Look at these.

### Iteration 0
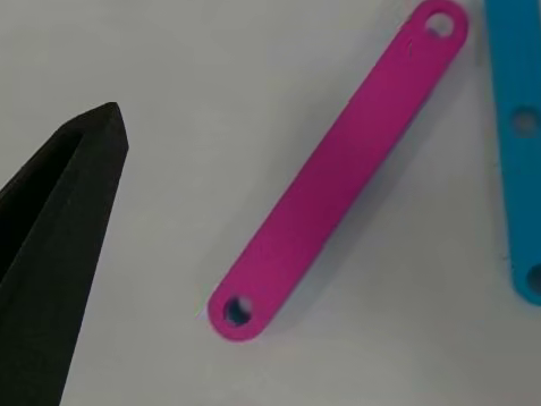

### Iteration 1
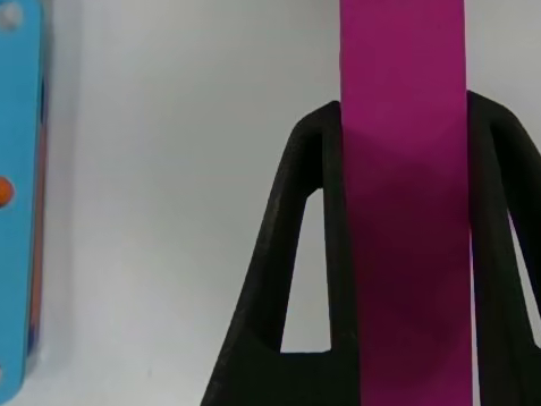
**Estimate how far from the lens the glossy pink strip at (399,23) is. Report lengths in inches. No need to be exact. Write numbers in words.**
five inches


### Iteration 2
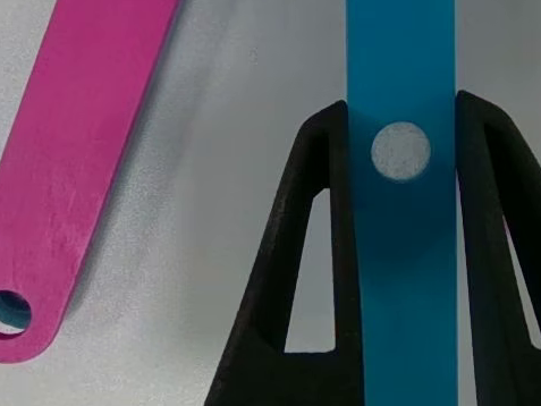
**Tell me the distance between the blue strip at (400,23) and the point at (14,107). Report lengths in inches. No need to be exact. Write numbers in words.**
three inches

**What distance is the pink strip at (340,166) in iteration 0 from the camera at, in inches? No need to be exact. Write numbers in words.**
nine inches

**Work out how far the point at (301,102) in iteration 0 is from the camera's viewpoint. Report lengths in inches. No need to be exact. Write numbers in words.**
ten inches

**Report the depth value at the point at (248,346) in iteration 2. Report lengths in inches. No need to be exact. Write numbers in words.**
three inches

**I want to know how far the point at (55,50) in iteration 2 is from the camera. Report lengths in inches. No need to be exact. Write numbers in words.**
five inches

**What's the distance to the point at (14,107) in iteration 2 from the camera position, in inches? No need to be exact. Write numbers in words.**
six inches

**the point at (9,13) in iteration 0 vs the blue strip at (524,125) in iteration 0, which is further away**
the point at (9,13) in iteration 0

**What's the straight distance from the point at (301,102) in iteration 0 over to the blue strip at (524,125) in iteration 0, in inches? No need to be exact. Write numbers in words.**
three inches

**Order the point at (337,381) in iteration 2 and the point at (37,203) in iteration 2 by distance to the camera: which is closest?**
the point at (337,381) in iteration 2

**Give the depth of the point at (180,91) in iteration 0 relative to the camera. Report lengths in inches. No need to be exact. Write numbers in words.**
ten inches

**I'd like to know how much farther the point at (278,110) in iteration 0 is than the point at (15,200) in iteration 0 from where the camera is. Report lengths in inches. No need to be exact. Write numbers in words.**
six inches

